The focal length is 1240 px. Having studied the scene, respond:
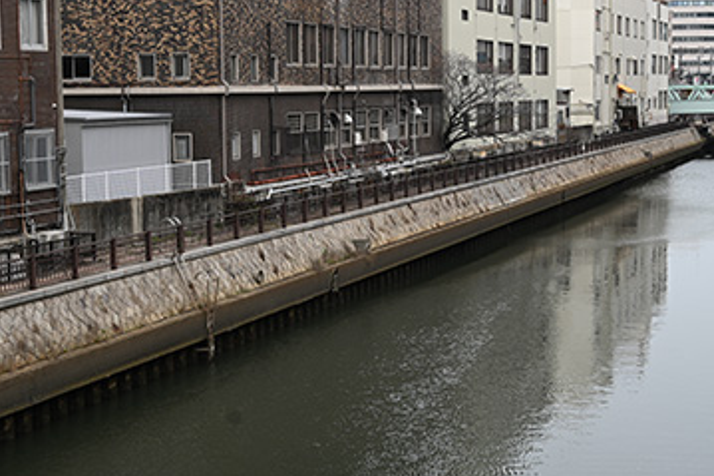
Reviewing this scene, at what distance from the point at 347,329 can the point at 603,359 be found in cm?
650

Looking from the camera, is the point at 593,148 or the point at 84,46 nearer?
the point at 84,46

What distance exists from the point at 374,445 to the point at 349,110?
2747 centimetres

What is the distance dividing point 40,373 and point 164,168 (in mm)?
11798

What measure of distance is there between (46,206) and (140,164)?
5537 mm

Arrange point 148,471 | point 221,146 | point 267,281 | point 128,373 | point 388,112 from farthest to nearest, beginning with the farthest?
1. point 388,112
2. point 221,146
3. point 267,281
4. point 128,373
5. point 148,471

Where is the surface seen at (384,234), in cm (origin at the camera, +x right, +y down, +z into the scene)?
(86, -12, 3814)

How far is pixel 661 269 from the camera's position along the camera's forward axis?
1610 inches

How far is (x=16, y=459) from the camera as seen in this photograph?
20.6 m

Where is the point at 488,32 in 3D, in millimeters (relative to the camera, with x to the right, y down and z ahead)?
(6790, -10618, 63731)

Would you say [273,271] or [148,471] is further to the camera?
[273,271]

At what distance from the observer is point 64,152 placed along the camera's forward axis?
28.9 m

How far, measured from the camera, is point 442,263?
41.2m

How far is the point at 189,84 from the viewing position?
39.4m

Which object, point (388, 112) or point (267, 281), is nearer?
point (267, 281)

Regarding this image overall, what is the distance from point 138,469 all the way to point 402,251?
62.3ft

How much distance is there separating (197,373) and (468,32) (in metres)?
38.0

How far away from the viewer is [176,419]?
2321 centimetres

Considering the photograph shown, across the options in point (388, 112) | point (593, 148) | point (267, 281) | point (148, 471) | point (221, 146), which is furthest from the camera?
point (593, 148)

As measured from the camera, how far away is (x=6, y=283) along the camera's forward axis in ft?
75.1

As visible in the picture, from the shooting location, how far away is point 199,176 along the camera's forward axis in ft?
116

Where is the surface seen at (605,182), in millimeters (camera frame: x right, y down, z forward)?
(13495, -3029, 66447)

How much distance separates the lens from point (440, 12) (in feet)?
191
